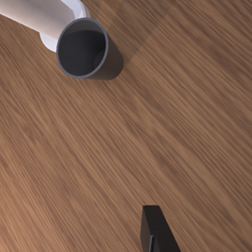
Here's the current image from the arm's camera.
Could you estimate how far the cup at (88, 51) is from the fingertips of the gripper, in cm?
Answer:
Approximately 26.4 centimetres.
